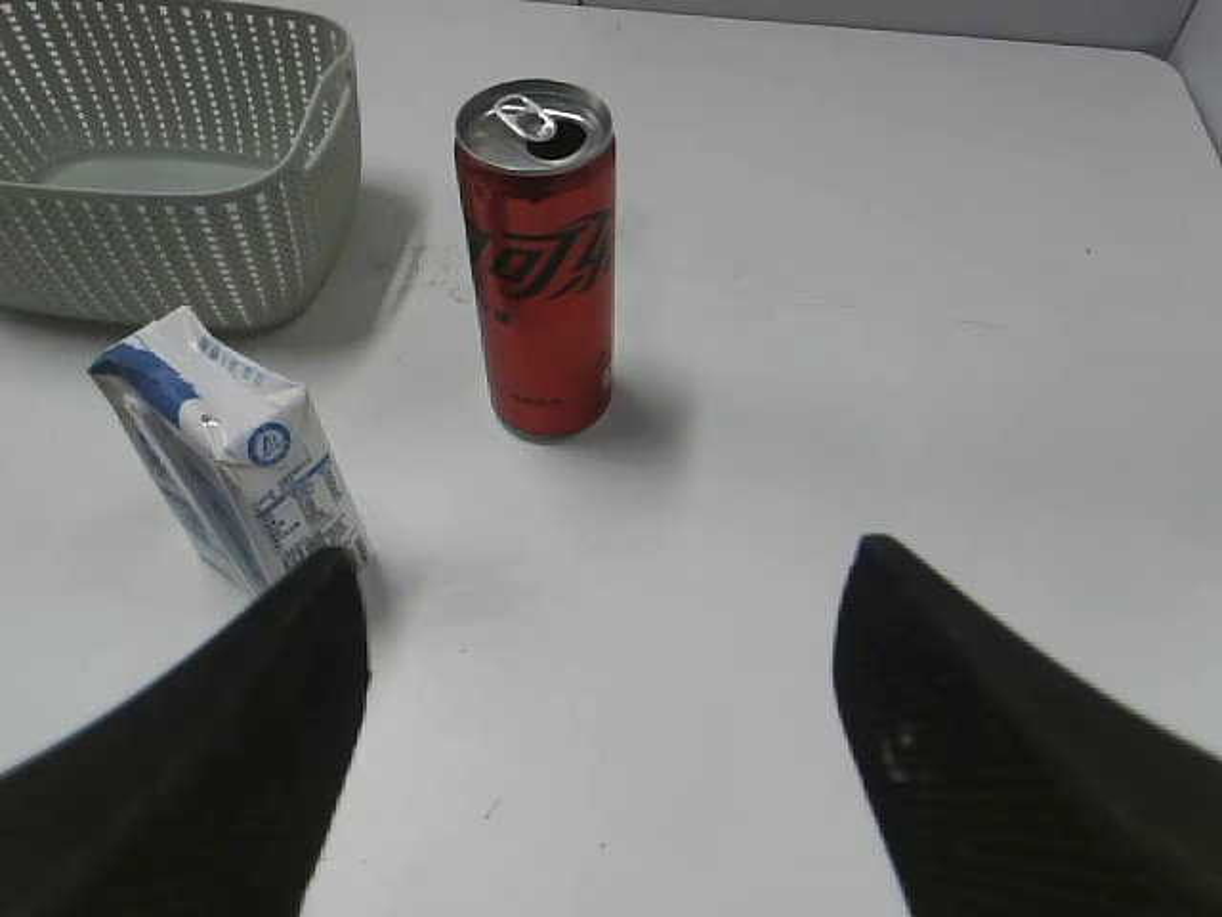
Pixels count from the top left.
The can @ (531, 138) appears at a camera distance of 30 centimeters.
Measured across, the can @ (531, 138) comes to 5 centimeters.
